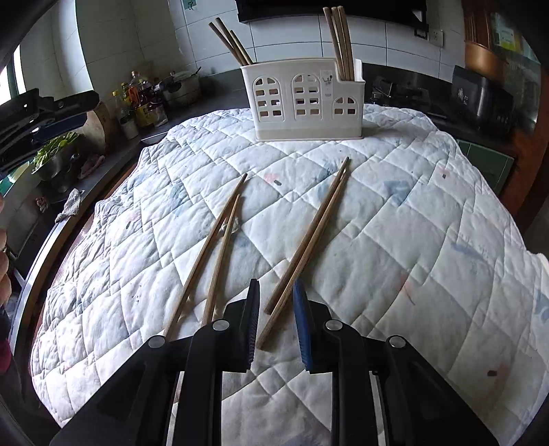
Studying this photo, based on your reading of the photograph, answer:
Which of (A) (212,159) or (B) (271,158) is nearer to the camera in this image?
(B) (271,158)

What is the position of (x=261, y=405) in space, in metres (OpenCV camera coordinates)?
(-0.008, 0.117, 0.109)

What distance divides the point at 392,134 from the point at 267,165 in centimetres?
26.0

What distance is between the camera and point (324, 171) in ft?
0.876

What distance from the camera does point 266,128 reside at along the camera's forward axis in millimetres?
335

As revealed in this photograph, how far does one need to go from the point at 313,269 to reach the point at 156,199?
10.08 inches

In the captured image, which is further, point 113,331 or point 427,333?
point 113,331

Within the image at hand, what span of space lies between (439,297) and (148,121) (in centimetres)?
103.9

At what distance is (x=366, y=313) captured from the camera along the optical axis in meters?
0.144

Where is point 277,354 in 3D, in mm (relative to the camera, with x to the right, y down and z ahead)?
(3, 86, 133)

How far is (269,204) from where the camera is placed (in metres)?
0.237

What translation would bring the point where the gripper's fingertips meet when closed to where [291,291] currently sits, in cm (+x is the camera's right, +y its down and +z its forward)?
(1.3, 0.9, 3.4)

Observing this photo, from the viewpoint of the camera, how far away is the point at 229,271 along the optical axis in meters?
0.185

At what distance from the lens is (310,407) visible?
10.4 cm

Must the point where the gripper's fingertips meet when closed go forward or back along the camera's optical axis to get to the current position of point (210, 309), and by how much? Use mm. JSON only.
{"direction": "forward", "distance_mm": 30}

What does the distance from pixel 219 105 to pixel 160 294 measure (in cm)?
79.0

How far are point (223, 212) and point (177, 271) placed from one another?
0.082 m

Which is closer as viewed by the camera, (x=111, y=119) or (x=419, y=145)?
(x=419, y=145)

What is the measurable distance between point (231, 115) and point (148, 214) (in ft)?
1.259

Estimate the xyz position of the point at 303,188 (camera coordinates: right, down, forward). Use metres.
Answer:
(0.036, -0.055, 0.249)

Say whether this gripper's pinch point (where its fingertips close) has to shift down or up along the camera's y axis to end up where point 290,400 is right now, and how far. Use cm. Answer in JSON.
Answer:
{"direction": "down", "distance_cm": 7.6}

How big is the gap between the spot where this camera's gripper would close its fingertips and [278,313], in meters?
0.033

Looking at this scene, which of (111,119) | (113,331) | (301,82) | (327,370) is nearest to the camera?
(327,370)

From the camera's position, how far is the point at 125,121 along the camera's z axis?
25.16 inches

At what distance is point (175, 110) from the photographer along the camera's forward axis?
834mm

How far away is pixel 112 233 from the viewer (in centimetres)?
25.5

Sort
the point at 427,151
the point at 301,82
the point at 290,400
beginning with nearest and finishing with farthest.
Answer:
the point at 290,400
the point at 301,82
the point at 427,151
